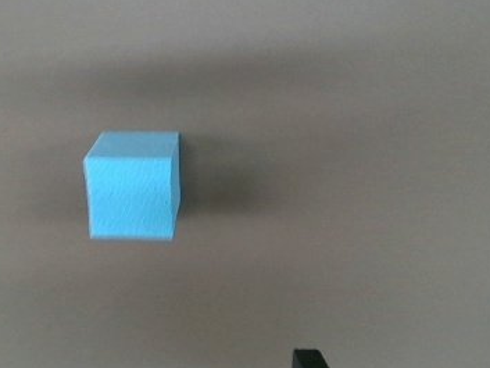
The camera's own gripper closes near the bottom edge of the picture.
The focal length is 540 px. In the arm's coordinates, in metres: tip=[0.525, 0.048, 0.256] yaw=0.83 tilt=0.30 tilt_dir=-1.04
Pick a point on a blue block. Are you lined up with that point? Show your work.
Blue block: at (132, 170)
Where the gripper would land: (186, 112)
Error right in the image ≈ -0.034 m
Error up in the image ≈ -0.024 m
Image right, in the arm's axes = (cos(yaw), sin(yaw)) = (cos(0.83), sin(0.83)) = (0.675, 0.738)
Image up, in the arm's axes = (-sin(yaw), cos(yaw)) = (-0.738, 0.675)
Move = error right × image right + error up × image up = -0.034 × (0.675, 0.738) + (-0.024) × (-0.738, 0.675) = (-0.005, -0.041) m
New position = tip + move = (0.525, 0.048) + (-0.005, -0.041) = (0.520, 0.007) m
Distance to move = √((-0.005)² + (-0.041)²) = 0.041 m
Lined up (within 0.02 m)? 0.041 ≥ 0.02, so no
